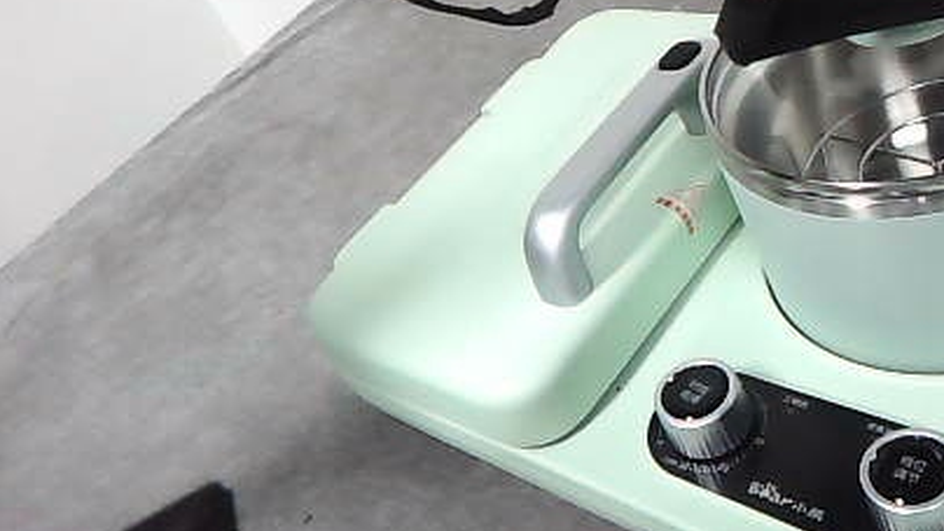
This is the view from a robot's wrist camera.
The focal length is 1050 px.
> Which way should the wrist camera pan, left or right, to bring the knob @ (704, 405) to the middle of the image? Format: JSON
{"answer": "right"}
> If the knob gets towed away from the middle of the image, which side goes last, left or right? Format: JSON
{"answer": "left"}
